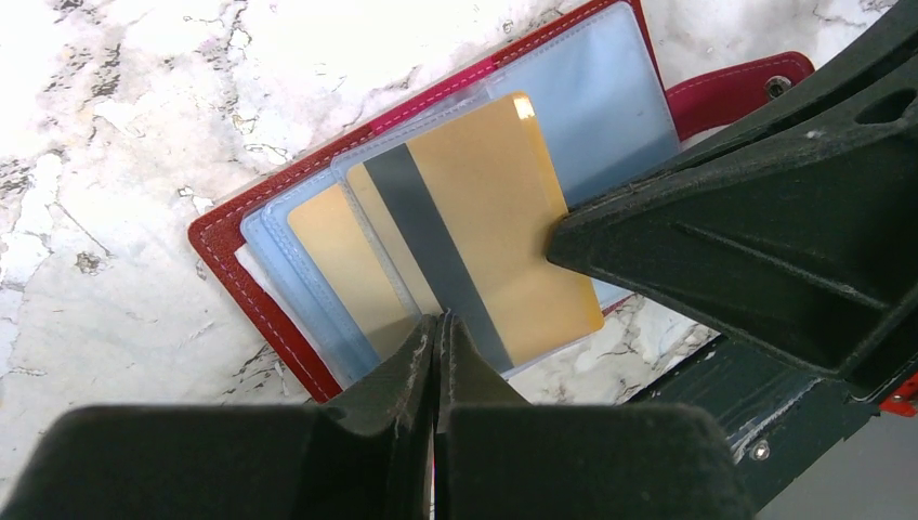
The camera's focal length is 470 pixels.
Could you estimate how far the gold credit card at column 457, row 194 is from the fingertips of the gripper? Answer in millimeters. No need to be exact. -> 42 millimetres.
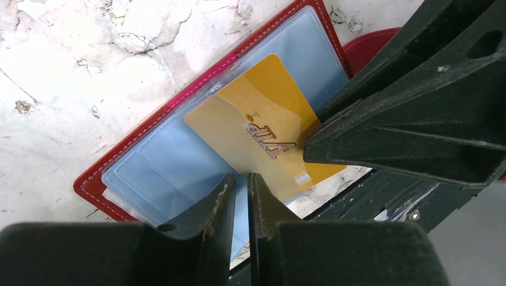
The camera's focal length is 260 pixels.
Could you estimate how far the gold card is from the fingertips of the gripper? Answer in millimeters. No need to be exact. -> 37 millimetres.
